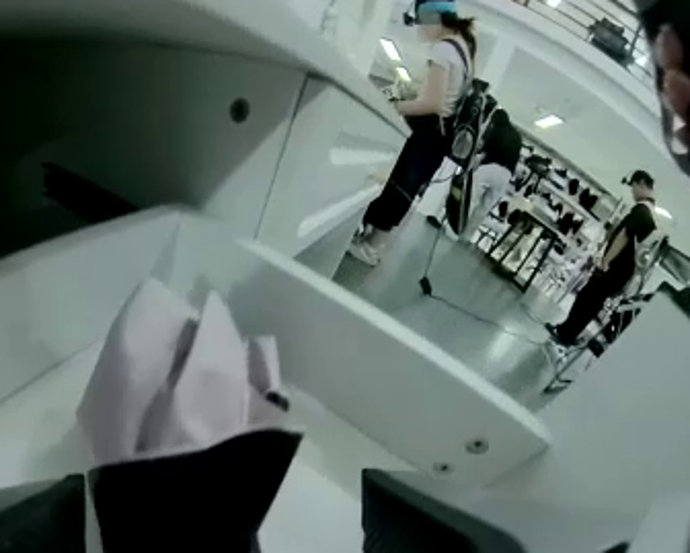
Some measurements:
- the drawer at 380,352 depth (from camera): 7.7 inches.
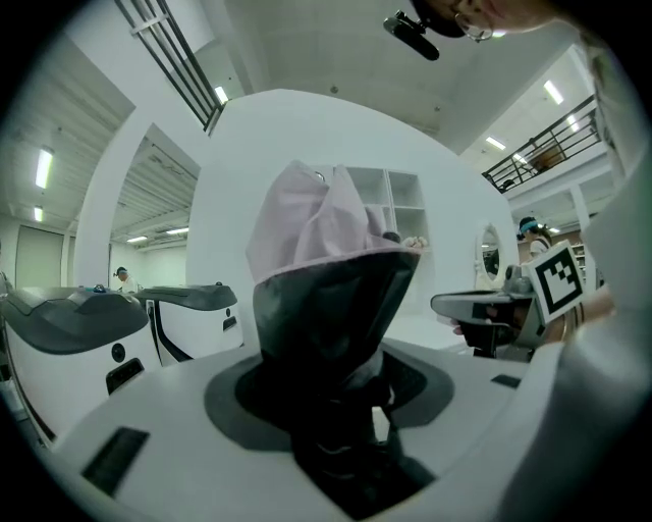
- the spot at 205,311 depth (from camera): 24.9 inches.
